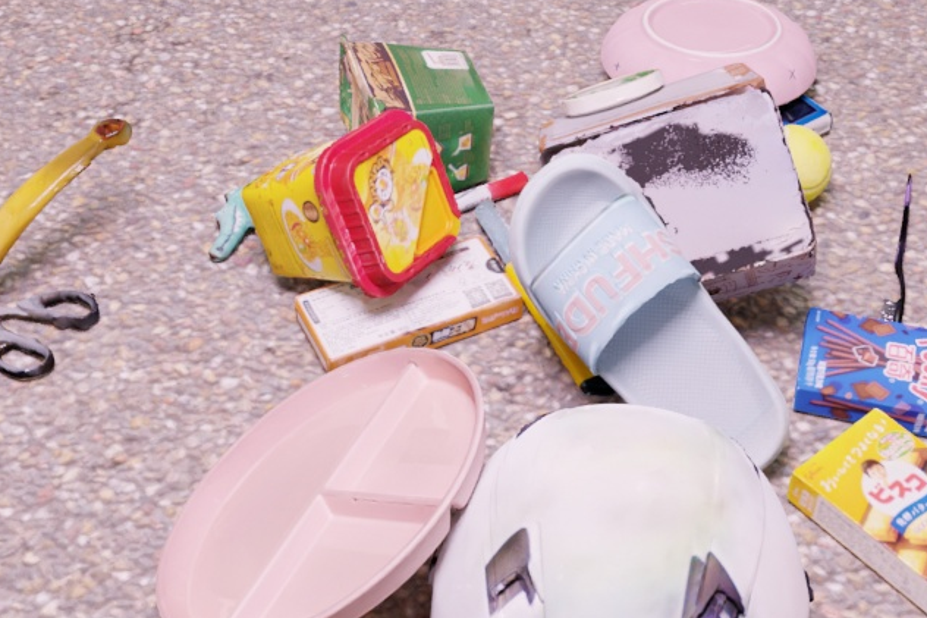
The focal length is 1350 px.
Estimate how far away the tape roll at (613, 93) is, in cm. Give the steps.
Edges: (562, 108), (662, 78)
Physical span across the view: about 8.6 cm
Span in the image = sqrt((662 - 562)^2 + (108 - 78)^2) = 104 px
Depth = focal length * physical span / span in the image = 1350 * 8.6 / 104 = 111.6 cm
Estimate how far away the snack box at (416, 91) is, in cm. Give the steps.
Edges: (339, 110), (493, 110)
Physical span across the view: about 12.4 cm
Span in the image = 493 - 339 = 154 px
Depth = focal length * physical span / span in the image = 1350 * 12.4 / 154 = 108.7 cm
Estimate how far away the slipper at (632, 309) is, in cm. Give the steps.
Edges: (549, 162), (760, 467)
Physical span across the view: about 24.2 cm
Span in the image = sqrt((760 - 549)^2 + (467 - 162)^2) = 371 px
Depth = focal length * physical span / span in the image = 1350 * 24.2 / 371 = 88.1 cm
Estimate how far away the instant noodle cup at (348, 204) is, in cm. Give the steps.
Edges: (269, 262), (446, 174)
Physical span across the view: about 14.5 cm
Span in the image = sqrt((446 - 269)^2 + (262 - 174)^2) = 198 px
Depth = focal length * physical span / span in the image = 1350 * 14.5 / 198 = 98.9 cm
